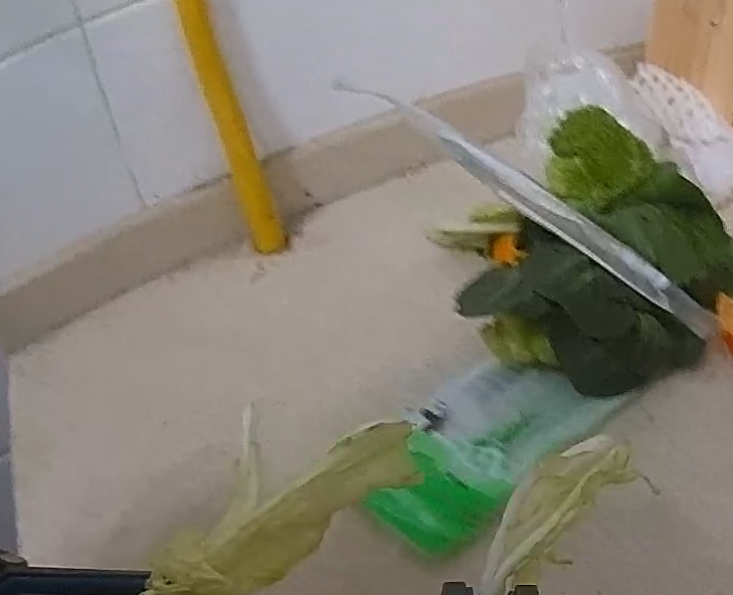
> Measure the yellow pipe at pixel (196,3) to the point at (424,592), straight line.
0.346 metres.
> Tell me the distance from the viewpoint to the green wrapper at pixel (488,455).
0.283 metres.
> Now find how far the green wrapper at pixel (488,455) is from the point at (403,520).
0.043 metres.
